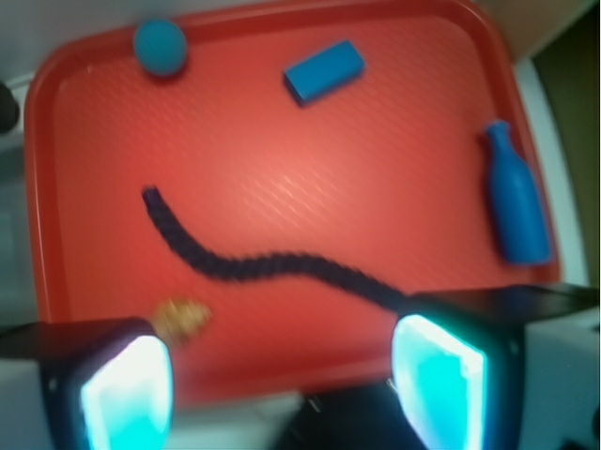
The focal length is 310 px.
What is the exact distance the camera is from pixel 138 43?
233 millimetres

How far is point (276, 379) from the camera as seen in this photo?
0.24m

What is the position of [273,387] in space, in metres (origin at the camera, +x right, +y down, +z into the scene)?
(-0.009, 0.122, 0.236)

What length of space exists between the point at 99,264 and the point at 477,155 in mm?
331

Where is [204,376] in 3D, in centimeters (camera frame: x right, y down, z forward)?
(-6.4, 11.6, 24.1)

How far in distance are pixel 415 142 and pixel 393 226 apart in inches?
2.91

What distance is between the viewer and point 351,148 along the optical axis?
0.26 m

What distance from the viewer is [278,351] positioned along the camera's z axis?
0.24 metres

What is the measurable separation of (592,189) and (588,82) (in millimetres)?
95

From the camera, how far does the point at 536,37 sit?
0.766 ft

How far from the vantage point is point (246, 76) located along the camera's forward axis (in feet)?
0.85

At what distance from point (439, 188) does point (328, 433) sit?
216mm

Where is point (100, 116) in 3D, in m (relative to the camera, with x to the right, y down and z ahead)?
(-0.159, -0.097, 0.257)

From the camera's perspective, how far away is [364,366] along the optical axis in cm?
23.9

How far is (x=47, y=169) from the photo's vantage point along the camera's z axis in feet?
0.81

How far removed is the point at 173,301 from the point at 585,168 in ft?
1.24

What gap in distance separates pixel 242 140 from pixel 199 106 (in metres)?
0.05

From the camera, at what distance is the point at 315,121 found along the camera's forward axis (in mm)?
258
